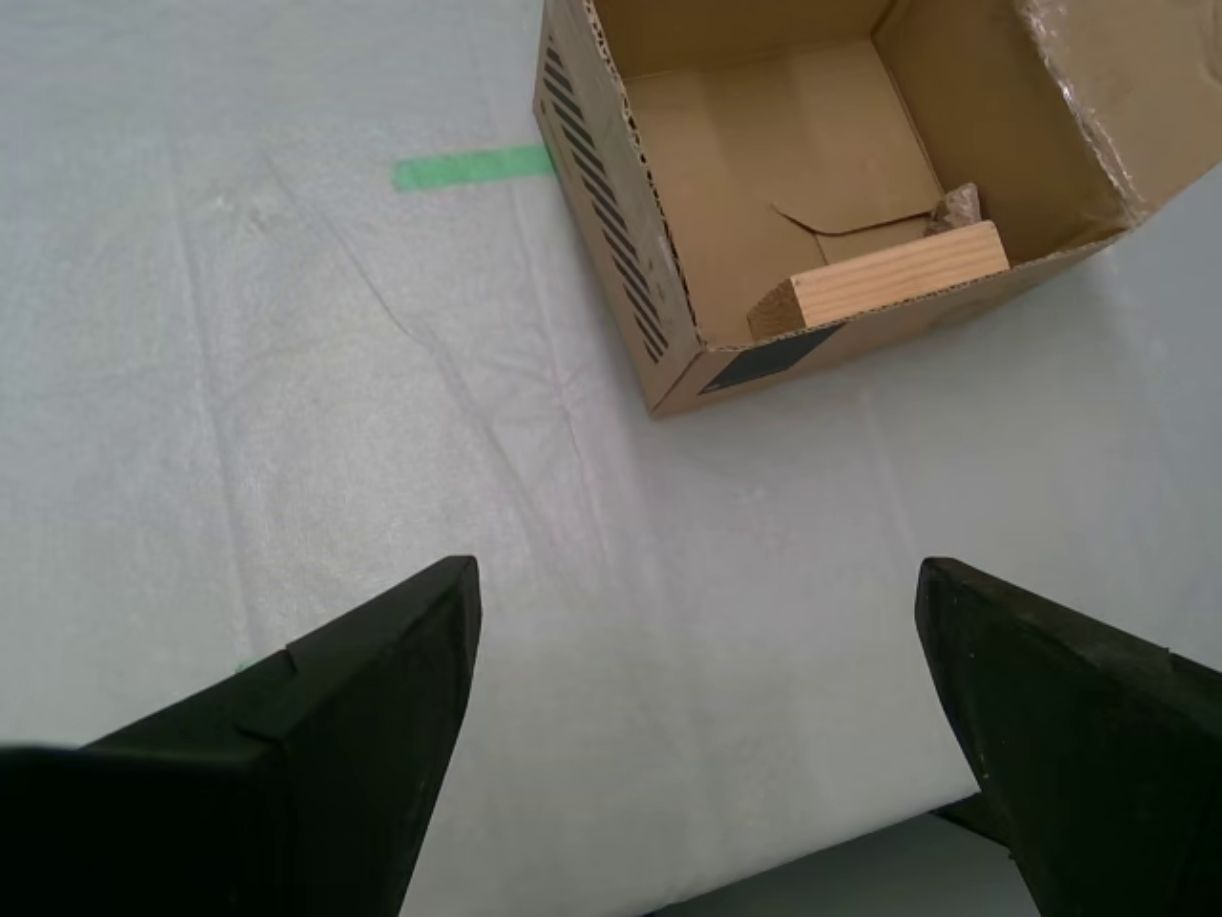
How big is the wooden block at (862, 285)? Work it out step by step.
Real span ≈ 12.4 cm
Opposite edges: (750, 317), (1001, 246)
Span in the image = √((1001 - 750)² + (317 - 246)²) = 261 px
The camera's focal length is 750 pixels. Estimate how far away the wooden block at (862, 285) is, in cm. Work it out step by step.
Distance = focal length · real span / span in the image = 750 · 12.4 / 261 = 35.6 cm
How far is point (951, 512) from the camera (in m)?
0.389
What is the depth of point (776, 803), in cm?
34.5
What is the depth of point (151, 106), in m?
0.353
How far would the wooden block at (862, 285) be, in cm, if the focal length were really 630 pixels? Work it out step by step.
Distance = focal length · real span / span in the image = 630 · 12.4 / 261 = 29.9 cm
